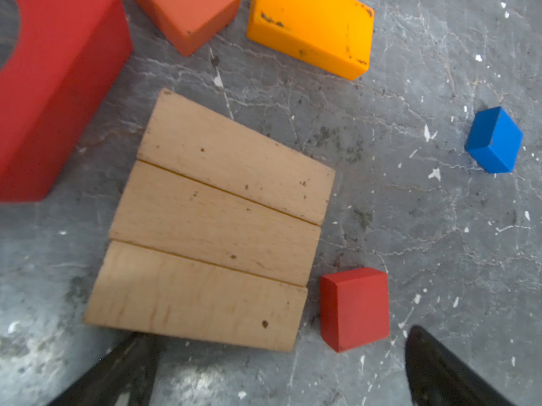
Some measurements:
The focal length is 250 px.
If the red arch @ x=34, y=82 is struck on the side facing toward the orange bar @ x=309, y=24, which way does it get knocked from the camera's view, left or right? left
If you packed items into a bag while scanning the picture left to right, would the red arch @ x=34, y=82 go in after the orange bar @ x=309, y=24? no
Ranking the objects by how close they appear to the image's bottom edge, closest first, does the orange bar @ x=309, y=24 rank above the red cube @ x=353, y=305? no
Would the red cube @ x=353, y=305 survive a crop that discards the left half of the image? yes
